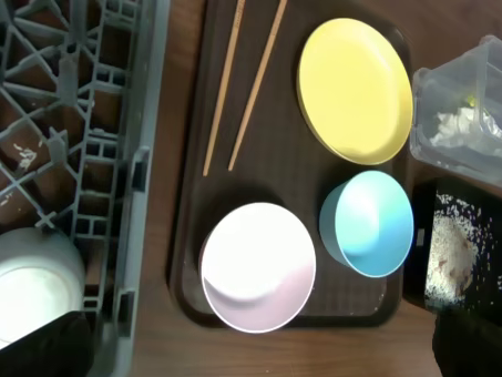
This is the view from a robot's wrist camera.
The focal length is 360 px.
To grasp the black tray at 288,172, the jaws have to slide right.
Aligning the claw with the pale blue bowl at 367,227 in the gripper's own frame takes 139 mm to the right and 159 mm down.
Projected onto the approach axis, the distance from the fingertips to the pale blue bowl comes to 321 mm.
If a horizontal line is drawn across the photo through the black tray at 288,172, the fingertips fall below it.
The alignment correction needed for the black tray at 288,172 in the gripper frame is 36 mm to the right and 81 mm down.
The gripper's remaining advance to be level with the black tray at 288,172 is 312 mm.
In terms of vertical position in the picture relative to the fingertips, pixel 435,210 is further up.
